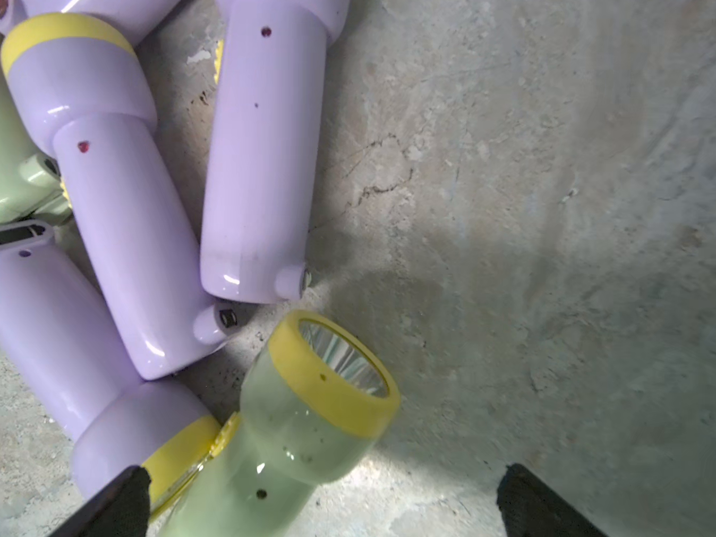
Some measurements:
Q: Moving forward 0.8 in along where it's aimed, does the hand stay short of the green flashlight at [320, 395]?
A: no
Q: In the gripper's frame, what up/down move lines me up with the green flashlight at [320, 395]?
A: up: 0.8 in
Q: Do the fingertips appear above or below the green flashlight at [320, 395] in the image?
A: below
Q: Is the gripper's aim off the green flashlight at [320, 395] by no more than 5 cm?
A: yes
